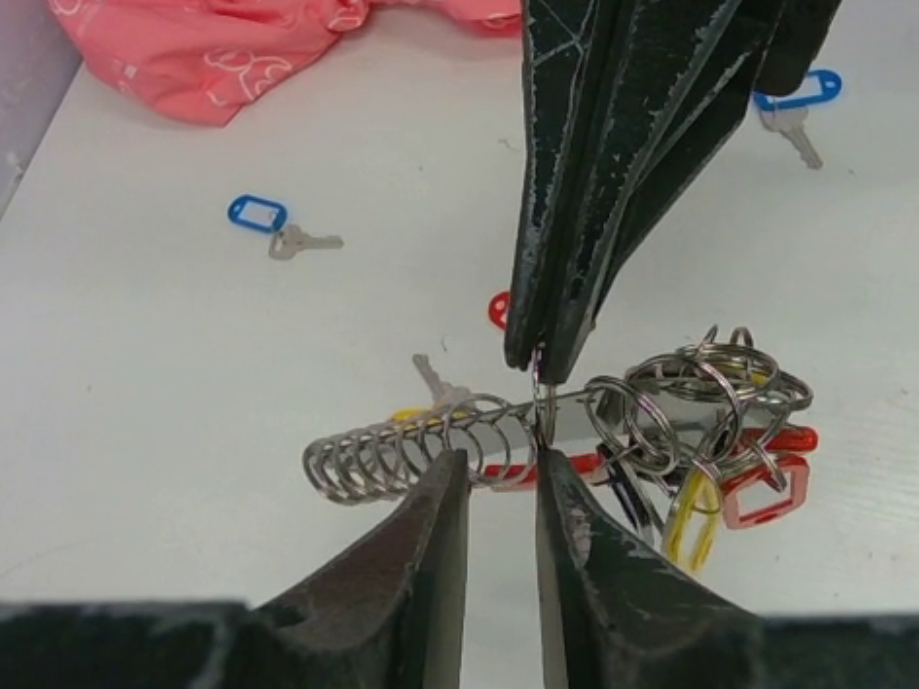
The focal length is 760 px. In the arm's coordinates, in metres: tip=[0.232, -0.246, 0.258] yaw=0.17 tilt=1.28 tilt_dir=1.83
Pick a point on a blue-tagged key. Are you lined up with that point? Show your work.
Blue-tagged key: pixel (257, 213)
Going straight down, the gripper lands at: (648, 589)
Gap right in the image ≈ -0.238 m
Gap up in the image ≈ 0.252 m
Image right, in the arm's axes = (cos(yaw), sin(yaw)) = (cos(0.17), sin(0.17)) = (0.986, 0.169)
Image up, in the arm's axes = (-sin(yaw), cos(yaw)) = (-0.169, 0.986)
Move = gap right * image right + gap up * image up = -0.238 * (0.986, 0.169) + 0.252 * (-0.169, 0.986) = (-0.277, 0.208) m
New position = tip + move = (0.232, -0.246) + (-0.277, 0.208) = (-0.045, -0.038) m
Length of the move = sqrt((-0.277)^2 + 0.208^2) = 0.346 m
Lined up (within 0.02 m)? 0.346 >= 0.02, so no
